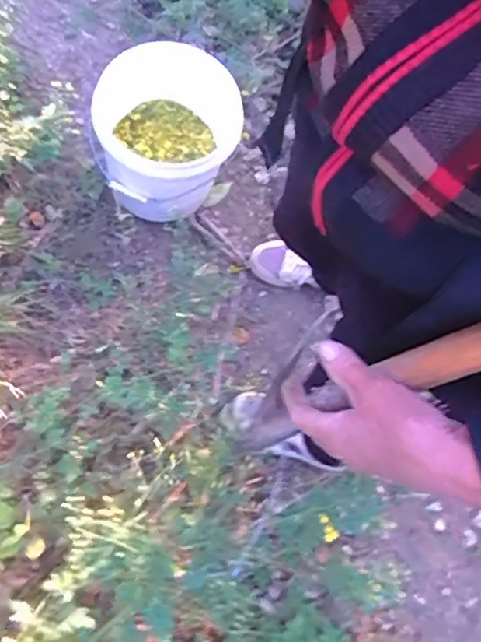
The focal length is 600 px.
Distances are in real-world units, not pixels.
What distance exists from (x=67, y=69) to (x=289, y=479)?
1.028m

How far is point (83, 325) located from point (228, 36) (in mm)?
725

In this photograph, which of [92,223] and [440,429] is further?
[92,223]

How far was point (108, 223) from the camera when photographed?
4.172ft

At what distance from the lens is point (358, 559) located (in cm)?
117.9

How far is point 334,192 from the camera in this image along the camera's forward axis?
381mm

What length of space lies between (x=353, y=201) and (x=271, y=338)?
0.943 m

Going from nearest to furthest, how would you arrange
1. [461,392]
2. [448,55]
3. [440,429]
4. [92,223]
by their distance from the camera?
1. [448,55]
2. [440,429]
3. [461,392]
4. [92,223]

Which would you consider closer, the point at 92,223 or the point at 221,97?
the point at 221,97

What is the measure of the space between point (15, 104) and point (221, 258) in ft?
1.840

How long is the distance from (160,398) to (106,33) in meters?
0.886

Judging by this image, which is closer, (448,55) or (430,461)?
(448,55)

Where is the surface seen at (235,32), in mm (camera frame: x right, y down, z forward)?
(-16, -652, 1323)

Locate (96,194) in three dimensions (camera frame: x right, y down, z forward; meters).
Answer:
(-0.313, -0.275, 1.266)

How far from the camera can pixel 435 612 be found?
1.193 metres

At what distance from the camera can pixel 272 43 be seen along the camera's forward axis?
54.58 inches

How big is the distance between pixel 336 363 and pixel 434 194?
0.164 metres

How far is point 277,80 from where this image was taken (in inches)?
56.05

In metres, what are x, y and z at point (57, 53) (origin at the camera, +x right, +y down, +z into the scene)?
(-0.427, -0.624, 1.341)

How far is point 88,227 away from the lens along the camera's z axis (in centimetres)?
125.3

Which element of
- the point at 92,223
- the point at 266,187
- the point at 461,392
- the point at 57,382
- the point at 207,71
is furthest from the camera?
the point at 266,187

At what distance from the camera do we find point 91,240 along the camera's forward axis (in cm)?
125.3

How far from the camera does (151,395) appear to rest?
107.8 cm
